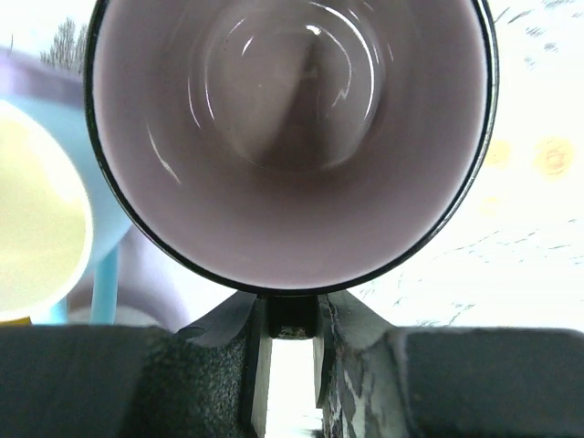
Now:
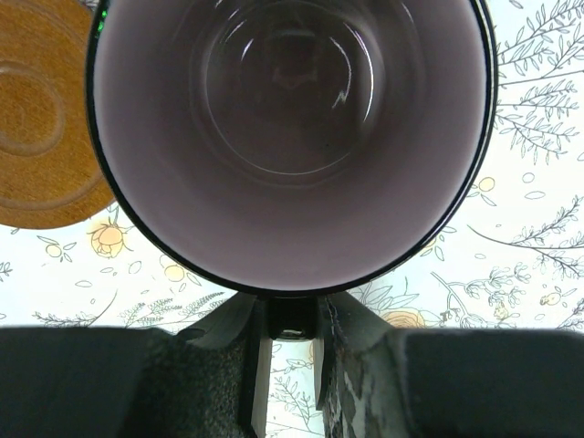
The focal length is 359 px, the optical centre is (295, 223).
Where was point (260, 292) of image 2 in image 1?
on the gripper
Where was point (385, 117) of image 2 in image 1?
moved
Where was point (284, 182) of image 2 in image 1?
moved
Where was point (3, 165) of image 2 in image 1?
out of view
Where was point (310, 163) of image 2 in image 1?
moved
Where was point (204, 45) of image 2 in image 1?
moved
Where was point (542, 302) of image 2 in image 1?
out of view
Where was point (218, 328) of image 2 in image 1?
on the gripper
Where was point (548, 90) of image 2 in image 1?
out of view
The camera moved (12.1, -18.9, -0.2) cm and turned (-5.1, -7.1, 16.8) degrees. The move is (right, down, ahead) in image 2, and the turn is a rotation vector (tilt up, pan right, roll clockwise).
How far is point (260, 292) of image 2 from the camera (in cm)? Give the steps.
Match in image 1: it moves with the camera, so can't triangulate
Depth: about 9.0 cm
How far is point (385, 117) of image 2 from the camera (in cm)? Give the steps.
Match in image 1: it moved, so can't triangulate
Depth: about 12.6 cm
